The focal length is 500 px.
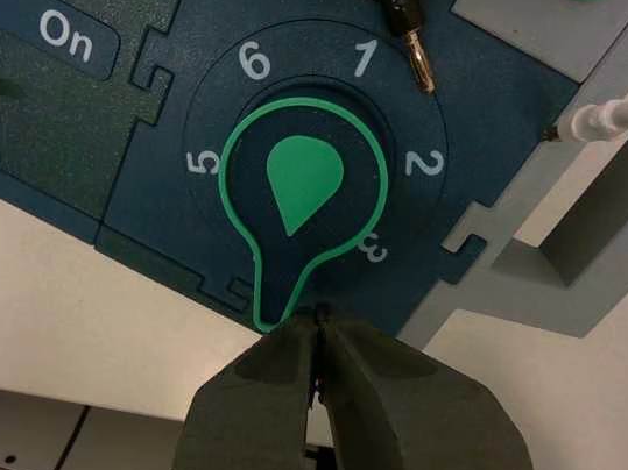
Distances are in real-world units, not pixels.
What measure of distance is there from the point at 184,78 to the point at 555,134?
96 millimetres

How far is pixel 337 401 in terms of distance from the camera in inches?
4.63

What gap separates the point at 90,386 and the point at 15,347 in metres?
0.052

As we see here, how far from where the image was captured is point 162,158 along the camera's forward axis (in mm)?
143

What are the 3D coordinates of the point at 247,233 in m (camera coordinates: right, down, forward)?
(-0.017, -0.001, 0.128)

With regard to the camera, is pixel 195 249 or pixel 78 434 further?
pixel 78 434

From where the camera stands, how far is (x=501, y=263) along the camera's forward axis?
0.151 m

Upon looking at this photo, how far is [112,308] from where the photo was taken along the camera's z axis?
0.278m

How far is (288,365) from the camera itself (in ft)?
0.308

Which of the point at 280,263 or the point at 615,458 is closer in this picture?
the point at 280,263

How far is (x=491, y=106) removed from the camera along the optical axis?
12.8 centimetres

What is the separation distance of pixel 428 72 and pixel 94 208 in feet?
0.348

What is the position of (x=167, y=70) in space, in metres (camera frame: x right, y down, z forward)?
(-0.040, -0.045, 0.133)

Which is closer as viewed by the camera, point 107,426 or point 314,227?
point 314,227

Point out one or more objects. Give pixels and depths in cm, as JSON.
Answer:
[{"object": "teal-green knob", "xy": [304, 194], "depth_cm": 12.2}]

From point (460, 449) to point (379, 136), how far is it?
2.88 inches

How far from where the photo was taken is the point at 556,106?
0.415 ft

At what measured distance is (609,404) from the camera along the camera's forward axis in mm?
266
